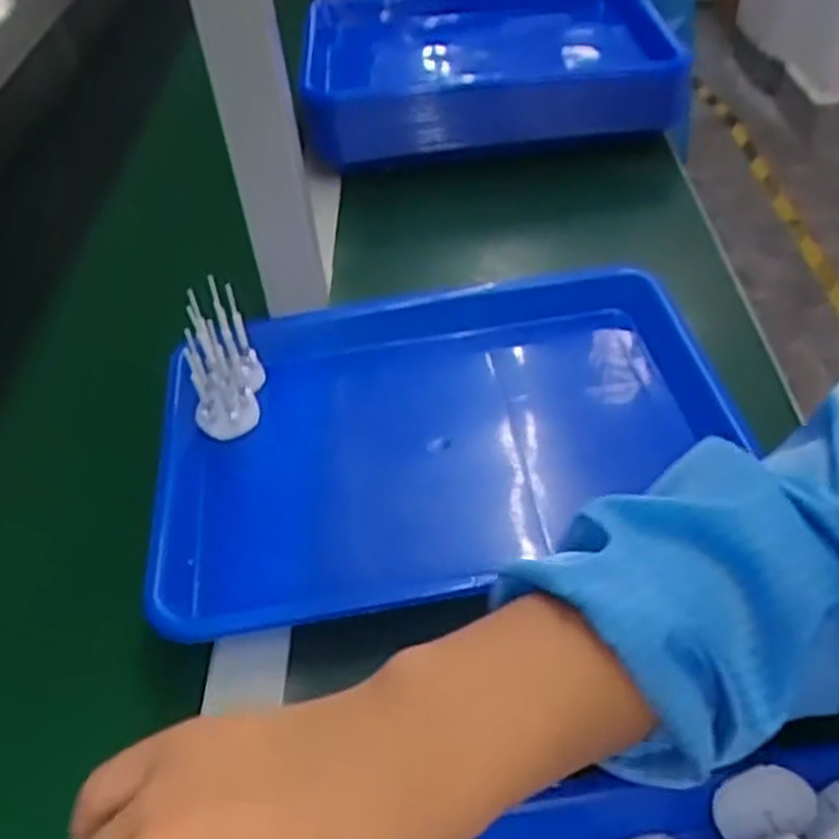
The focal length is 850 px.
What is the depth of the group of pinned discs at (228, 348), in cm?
54.3
